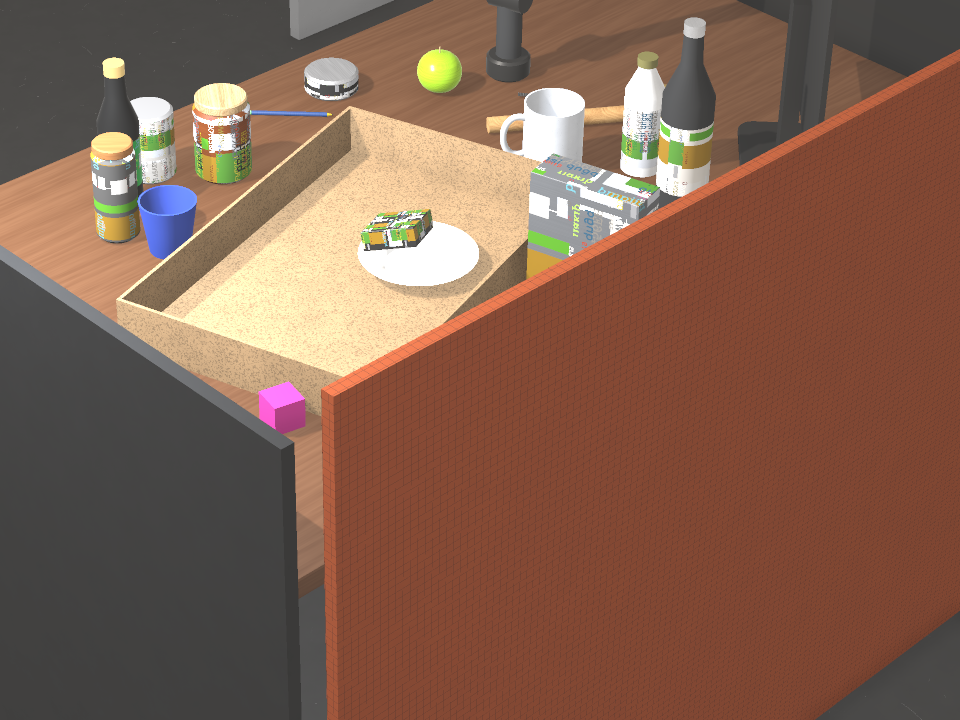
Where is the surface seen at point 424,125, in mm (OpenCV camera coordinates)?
(-85, -360, 3819)

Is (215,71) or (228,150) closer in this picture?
(228,150)

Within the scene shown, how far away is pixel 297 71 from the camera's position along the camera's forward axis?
3950 mm

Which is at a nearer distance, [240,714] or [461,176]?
[240,714]

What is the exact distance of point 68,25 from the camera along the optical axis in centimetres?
571.2

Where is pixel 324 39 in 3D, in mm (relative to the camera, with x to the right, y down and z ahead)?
(-355, -732, 5683)

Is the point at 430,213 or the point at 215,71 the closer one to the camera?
the point at 430,213

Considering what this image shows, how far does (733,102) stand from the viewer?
153.50 inches

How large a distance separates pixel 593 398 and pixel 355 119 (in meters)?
0.855

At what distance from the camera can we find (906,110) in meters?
3.274

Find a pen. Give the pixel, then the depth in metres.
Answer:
[290, 113], 3.829 metres

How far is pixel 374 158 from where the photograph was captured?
372.9cm

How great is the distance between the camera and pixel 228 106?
3.592 metres

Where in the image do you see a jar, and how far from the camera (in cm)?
[115, 187], 346.6 cm

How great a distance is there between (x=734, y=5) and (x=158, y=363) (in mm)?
1603

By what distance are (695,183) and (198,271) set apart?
28.53 inches

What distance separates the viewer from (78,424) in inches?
122.75

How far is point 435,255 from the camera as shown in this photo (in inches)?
138.04

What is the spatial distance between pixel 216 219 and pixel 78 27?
94.36 inches
